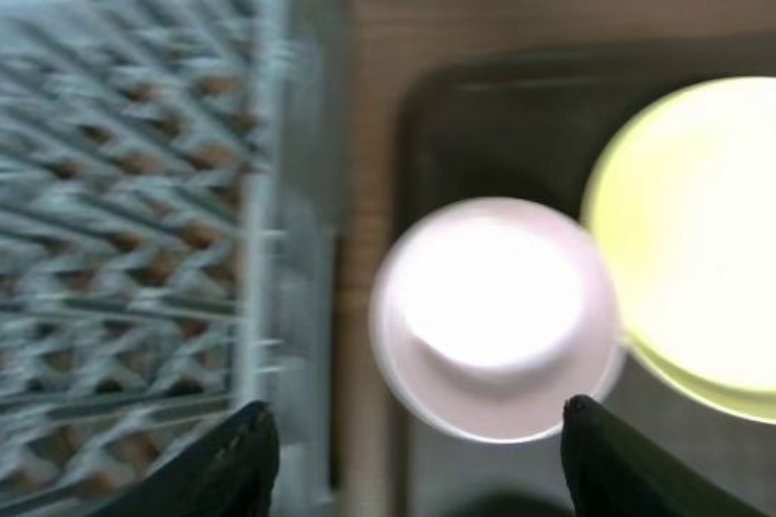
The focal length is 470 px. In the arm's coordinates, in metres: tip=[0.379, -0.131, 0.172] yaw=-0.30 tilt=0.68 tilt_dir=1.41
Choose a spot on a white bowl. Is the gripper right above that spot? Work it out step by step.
White bowl: at (495, 315)
Spot straight below the gripper: (439, 387)
Gap right in the picture ≈ 0.030 m
Gap up in the picture ≈ 0.039 m
Picture right, in the arm's axes = (cos(yaw), sin(yaw)) = (cos(-0.30), sin(-0.30)) = (0.955, -0.296)
Picture up, in the arm's axes = (-sin(yaw), cos(yaw)) = (0.296, 0.955)
Move = gap right × picture right + gap up × picture up = 0.030 × (0.955, -0.296) + 0.039 × (0.296, 0.955) = (0.040, 0.028) m
Target = tip + move = (0.379, -0.131) + (0.040, 0.028) = (0.419, -0.103) m
Length of the move = √(0.040² + 0.028²) = 0.049 m
Lined up (within 0.02 m)? 0.049 ≥ 0.02, so no
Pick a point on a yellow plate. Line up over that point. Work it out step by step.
Yellow plate: at (724, 213)
Spot straight below the gripper: (439, 387)
Gap right in the picture ≈ 0.163 m
Gap up in the picture ≈ 0.096 m
Picture right, in the arm's axes = (cos(yaw), sin(yaw)) = (cos(-0.30), sin(-0.30)) = (0.955, -0.296)
Picture up, in the arm's axes = (-sin(yaw), cos(yaw)) = (0.296, 0.955)
Move = gap right × picture right + gap up × picture up = 0.163 × (0.955, -0.296) + 0.096 × (0.296, 0.955) = (0.184, 0.043) m
Target = tip + move = (0.379, -0.131) + (0.184, 0.043) = (0.563, -0.088) m
Length of the move = √(0.184² + 0.043²) = 0.189 m
Lined up before the move (within 0.02 m)? 0.189 ≥ 0.02, so no
